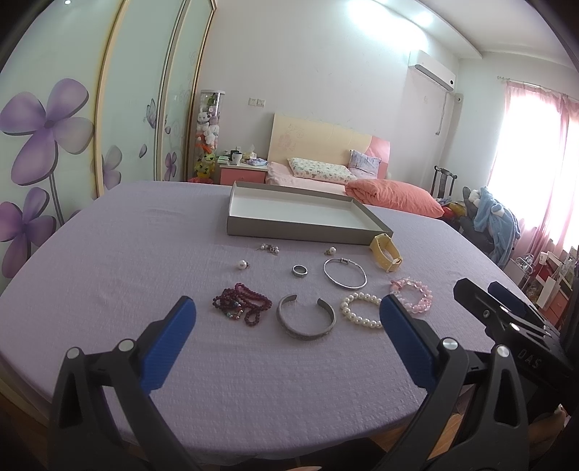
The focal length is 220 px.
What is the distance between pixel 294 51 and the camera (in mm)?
1775

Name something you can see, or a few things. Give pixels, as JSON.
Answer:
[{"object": "pearl bracelet", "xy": [362, 311]}]

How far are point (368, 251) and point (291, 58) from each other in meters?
2.386

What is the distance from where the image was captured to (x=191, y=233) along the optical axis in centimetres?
34.6

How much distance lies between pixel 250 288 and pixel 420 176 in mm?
3368

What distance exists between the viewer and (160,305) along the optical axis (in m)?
0.207

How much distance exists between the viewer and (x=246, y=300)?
9.37 inches

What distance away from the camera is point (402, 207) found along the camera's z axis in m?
1.422

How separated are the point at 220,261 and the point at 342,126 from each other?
8.156ft

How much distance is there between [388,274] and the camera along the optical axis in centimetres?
34.8

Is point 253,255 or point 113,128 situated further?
point 113,128

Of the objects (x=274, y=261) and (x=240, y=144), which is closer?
(x=274, y=261)

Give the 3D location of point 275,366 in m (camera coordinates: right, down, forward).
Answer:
(-0.011, 0.119, 0.178)

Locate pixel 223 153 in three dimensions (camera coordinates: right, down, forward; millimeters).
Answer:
(-696, -895, 2210)

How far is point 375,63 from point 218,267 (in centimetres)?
292.3

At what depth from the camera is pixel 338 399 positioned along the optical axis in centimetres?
15.5

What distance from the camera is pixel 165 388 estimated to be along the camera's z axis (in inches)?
5.17

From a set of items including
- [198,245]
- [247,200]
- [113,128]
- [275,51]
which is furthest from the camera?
[275,51]
